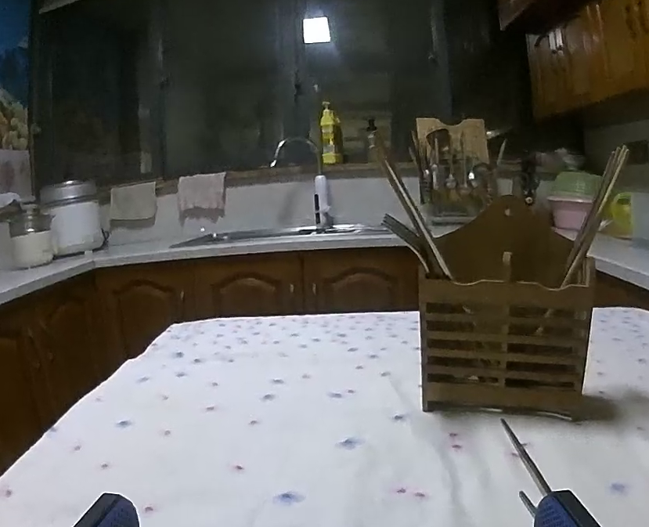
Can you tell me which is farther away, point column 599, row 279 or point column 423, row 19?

point column 423, row 19

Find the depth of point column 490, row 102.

2.02 m

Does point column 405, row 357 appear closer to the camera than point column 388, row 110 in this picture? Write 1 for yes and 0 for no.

1

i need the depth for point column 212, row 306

1.49 m

